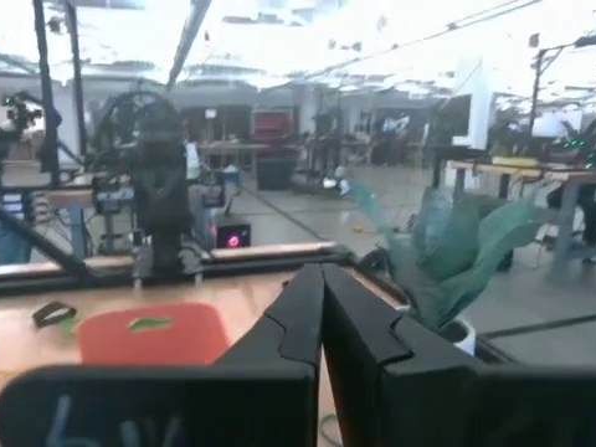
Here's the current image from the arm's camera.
1. Check whether the distance from the camera to point (284, 99) is below 3 meters. Answer yes or no.
no
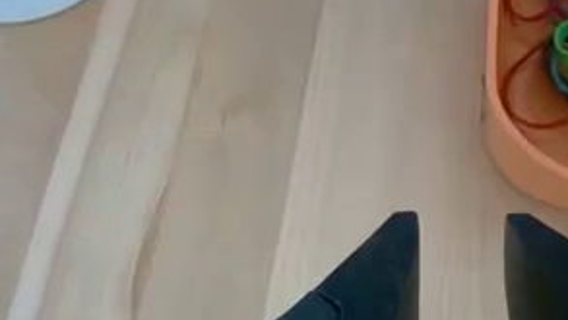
2. Check whether the distance from the camera to point (80, 156) is below 0.4 meters. Answer yes or no.
yes
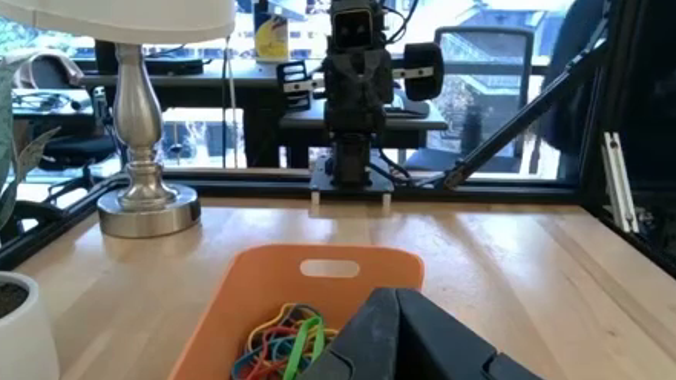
3. Check whether the distance from the camera to point (6, 141) is below 0.5 meters. Answer yes or no.
yes
